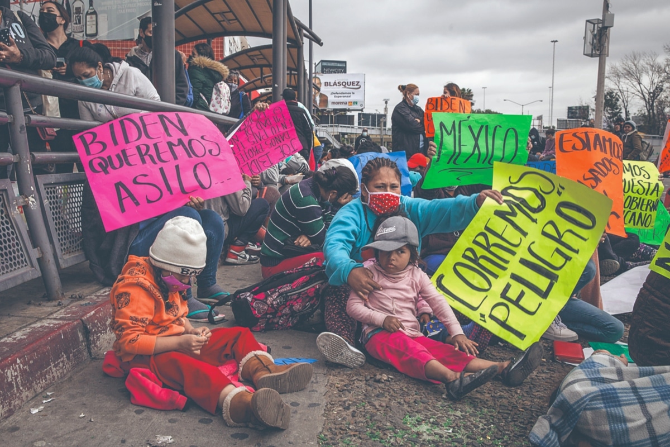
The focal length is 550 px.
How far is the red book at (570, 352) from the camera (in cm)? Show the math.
Edge pixels: (553, 351), (583, 354)
Actual span ≈ 18.9 cm
Span in pixels = √((583 − 553)² + (354 − 351)²) = 30 px
Depth = focal length × actual span ÷ span in pixels = 550 × 18.9 ÷ 30 = 346.5 cm
